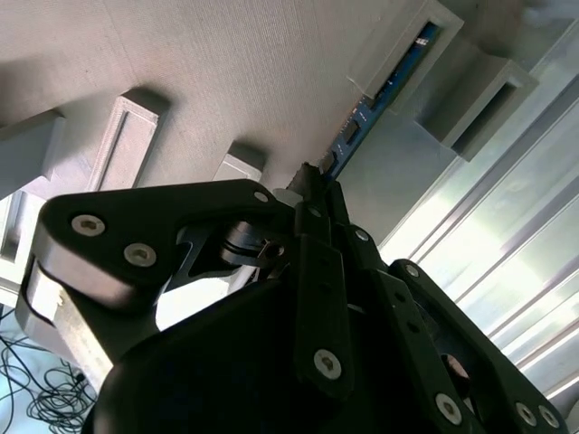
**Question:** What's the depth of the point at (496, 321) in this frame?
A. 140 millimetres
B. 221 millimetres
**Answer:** B

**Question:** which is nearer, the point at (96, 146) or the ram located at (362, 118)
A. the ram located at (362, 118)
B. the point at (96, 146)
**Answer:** A

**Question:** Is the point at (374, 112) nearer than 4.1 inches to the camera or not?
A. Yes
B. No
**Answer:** B

